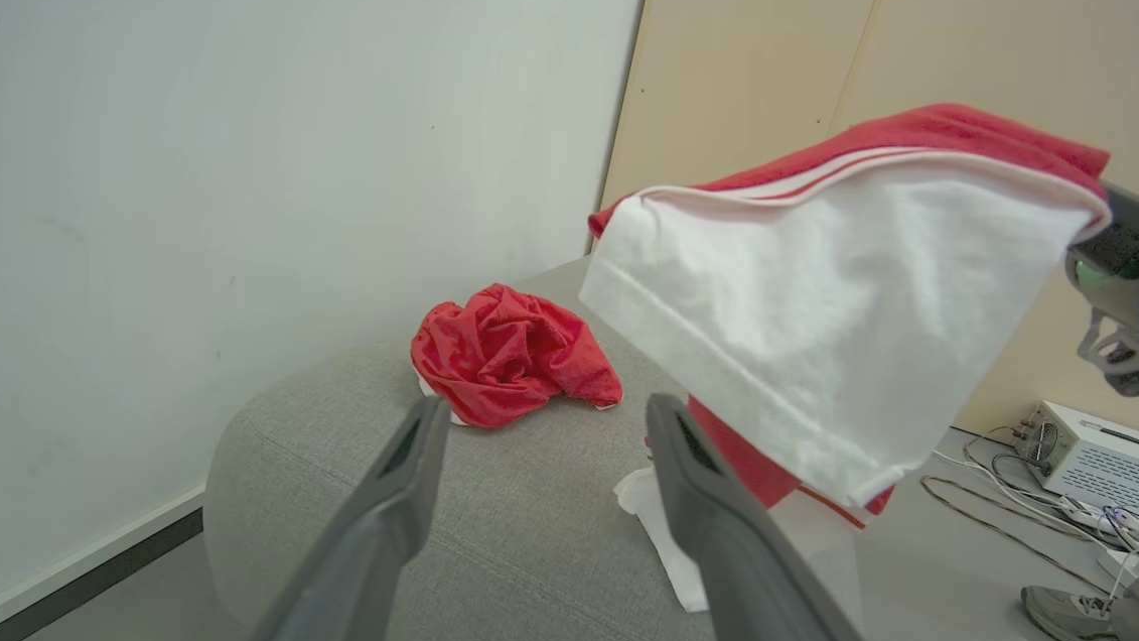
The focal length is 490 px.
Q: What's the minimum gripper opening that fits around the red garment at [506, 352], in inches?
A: 6.1 in.
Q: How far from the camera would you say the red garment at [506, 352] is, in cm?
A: 39.1 cm.
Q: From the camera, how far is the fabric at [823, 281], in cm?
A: 14.8 cm.
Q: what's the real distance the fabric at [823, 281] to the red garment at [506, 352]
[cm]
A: 26.7 cm.
